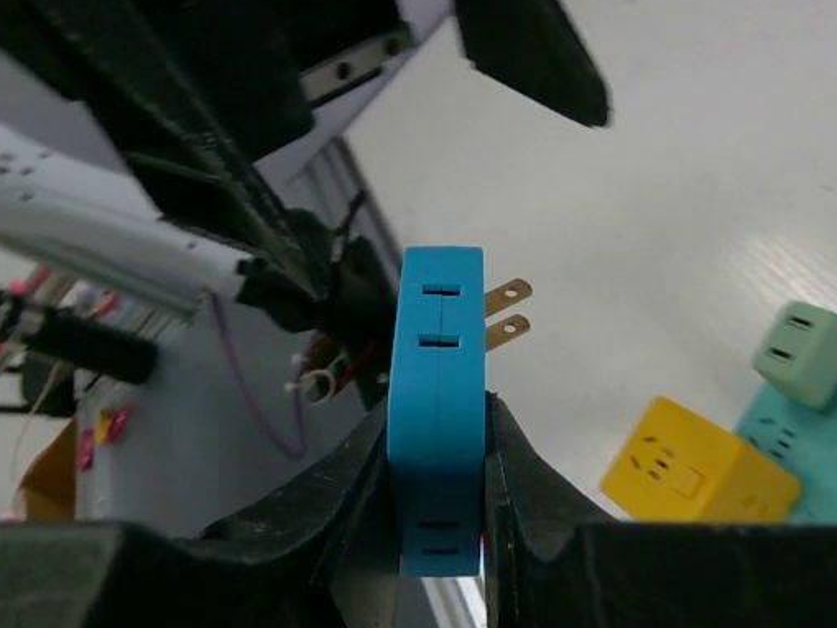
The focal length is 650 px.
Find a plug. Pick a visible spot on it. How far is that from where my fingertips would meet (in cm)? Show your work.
Where the fingertips would meet: pixel (445, 407), depth ~ 14.9 cm
Plug: pixel (808, 354), depth ~ 29.8 cm
Forward = object depth - fingertip depth = 29.8 - 14.9 = 14.9 cm
Right of the fingertips ~ 16.3 cm
Down from the fingertips ~ -0.6 cm
Total distance = sqrt(forward**2 + right**2 + down**2) = sqrt(14.9**2 + 16.3**2 + (-0.6)**2) = 22.1 cm
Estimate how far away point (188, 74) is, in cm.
15.8
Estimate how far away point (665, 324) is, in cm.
43.8
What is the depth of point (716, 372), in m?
0.403
